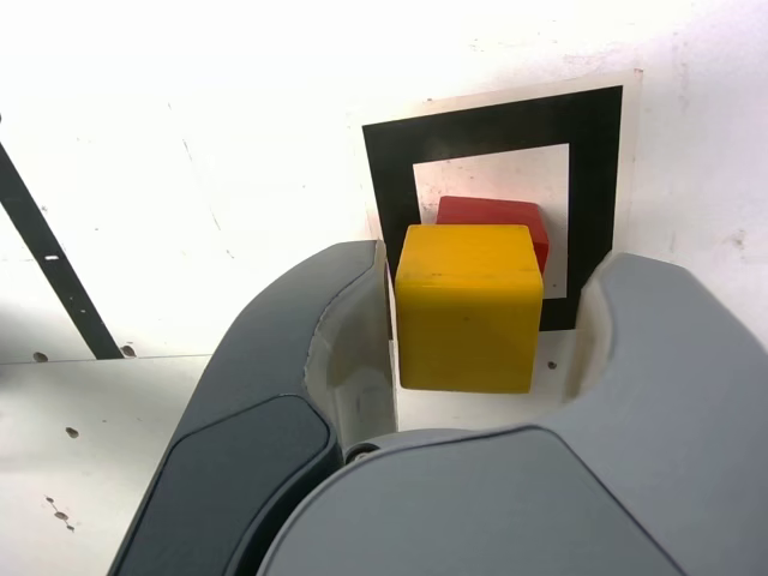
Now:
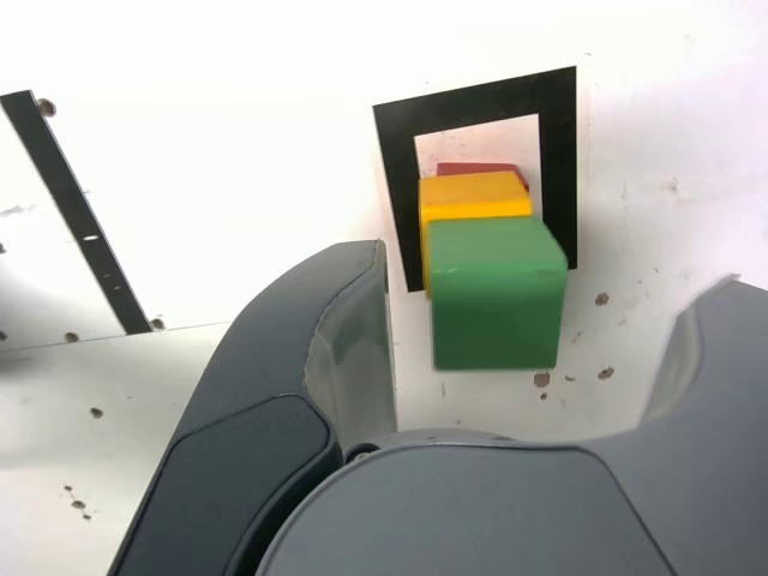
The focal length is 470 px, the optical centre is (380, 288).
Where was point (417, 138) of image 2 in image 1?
[416, 167]
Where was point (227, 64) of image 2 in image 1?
[189, 70]
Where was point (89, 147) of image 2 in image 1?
[41, 159]
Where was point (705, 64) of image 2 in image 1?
out of view
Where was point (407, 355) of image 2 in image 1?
[401, 405]
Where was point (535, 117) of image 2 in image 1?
[565, 147]
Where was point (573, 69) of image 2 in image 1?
[618, 89]
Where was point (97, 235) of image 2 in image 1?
[58, 255]
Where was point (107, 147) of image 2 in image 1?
[60, 160]
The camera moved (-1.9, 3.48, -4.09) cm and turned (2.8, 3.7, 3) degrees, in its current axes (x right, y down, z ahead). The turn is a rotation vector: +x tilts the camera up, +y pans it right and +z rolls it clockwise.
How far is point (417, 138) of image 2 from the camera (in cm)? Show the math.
In image 1: (416, 167)
Lens distortion: small
Corrected for the turn = (416, 167) rotated by (-2.8, -3.7, -3) degrees = (380, 191)
Parallax in y = 191 − 138 = 53 px
Pixels from centre = 191 − 288 = -97 px
Depth = (focal length × move down − pixels from centre × move ahead) ÷ parallax = (470 × 3.48 − (-97) × (-4.09)) ÷ 53 = (1635.6 − 396.73) ÷ 53 = 1238.87 ÷ 53 = 23.4 cm
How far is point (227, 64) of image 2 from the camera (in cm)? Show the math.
In image 1: (189, 70)
Lens distortion: small
Corrected for the turn = (189, 70) rotated by (-2.8, -3.7, -3) degrees = (146, 102)
Parallax in x = 146 − 227 = -81 px
Pixels from centre = 146 − 380 = -234 px
Depth = (focal length × move right − pixels from centre × move ahead) ÷ parallax = (470 × (-1.9) − (-234) × (-4.09)) ÷ (-81) = (-893 − 957.06) ÷ (-81) = -1850.06 ÷ (-81) = 22.8 cm
